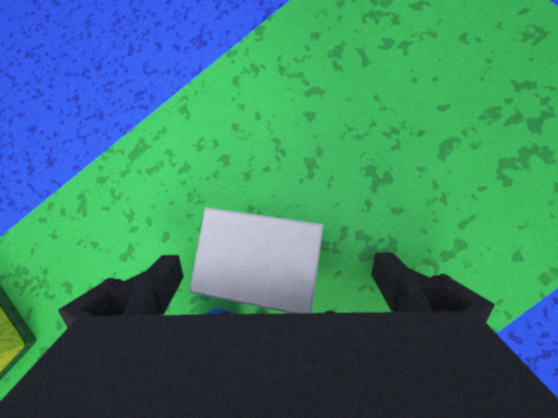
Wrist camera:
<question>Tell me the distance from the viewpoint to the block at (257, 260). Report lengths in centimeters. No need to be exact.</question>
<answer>The depth of the block at (257, 260) is 10 cm.</answer>
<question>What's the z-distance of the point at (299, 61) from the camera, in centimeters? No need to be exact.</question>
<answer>Looking through the camera, the point at (299, 61) is about 16 cm away.</answer>
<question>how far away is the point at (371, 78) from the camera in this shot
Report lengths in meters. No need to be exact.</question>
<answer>The point at (371, 78) appears at a camera distance of 0.15 m.</answer>
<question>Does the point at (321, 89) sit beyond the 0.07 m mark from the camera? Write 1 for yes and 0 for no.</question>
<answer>1</answer>
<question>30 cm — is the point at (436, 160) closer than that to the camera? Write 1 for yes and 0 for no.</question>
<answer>1</answer>
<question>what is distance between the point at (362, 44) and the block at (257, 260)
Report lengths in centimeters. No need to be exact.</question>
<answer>From the point at (362, 44) to the block at (257, 260) it is 16 cm.</answer>
